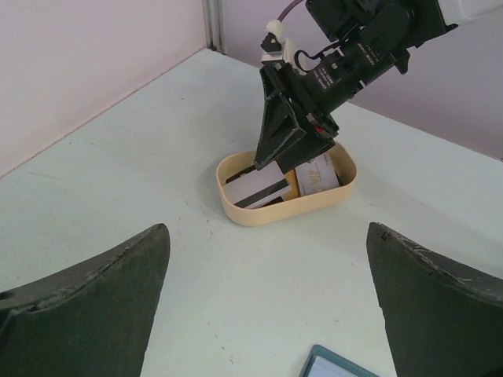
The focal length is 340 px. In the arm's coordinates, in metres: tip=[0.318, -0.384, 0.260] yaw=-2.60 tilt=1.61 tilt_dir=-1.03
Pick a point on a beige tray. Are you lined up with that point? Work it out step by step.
Beige tray: pixel (249, 217)
Spot straight below the gripper: (260, 373)
Gap right in the image ≈ -0.017 m
Gap up in the image ≈ 0.169 m
Image right, in the arm's axes = (cos(yaw), sin(yaw)) = (cos(-2.60), sin(-2.60)) = (-0.857, -0.516)
Image up, in the arm's axes = (-sin(yaw), cos(yaw)) = (0.516, -0.857)
Move = gap right × image right + gap up × image up = -0.017 × (-0.857, -0.516) + 0.169 × (0.516, -0.857) = (0.102, -0.136) m
Goal = tip + move = (0.318, -0.384) + (0.102, -0.136) = (0.420, -0.520) m
Distance to move = √(0.102² + (-0.136)²) = 0.170 m
Lined up (within 0.02 m)? 0.170 ≥ 0.02, so no
